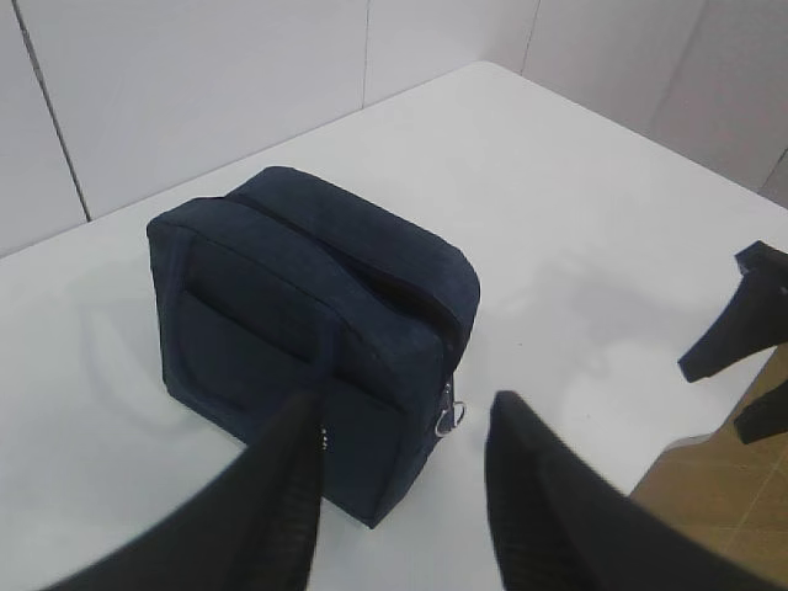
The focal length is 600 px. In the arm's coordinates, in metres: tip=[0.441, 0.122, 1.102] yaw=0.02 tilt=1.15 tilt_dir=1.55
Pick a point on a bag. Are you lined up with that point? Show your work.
Bag: pixel (291, 283)
Where the gripper would land, going straight down: below the picture
Offset right in the picture ~ -0.051 m
Offset up in the picture ~ 0.195 m
Picture right, in the arm's axes = (cos(yaw), sin(yaw)) = (cos(0.02), sin(0.02)) = (1.000, 0.020)
Picture up, in the arm's axes = (-sin(yaw), cos(yaw)) = (-0.020, 1.000)
Move = offset right * picture right + offset up * picture up = -0.051 * (1.000, 0.020) + 0.195 * (-0.020, 1.000) = (-0.055, 0.194) m
Goal = tip + move = (0.441, 0.122) + (-0.055, 0.194) = (0.386, 0.316) m
Distance to move = sqrt((-0.055)**2 + 0.194**2) = 0.202 m
Lined up (within 0.02 m)? 0.202 >= 0.02, so no
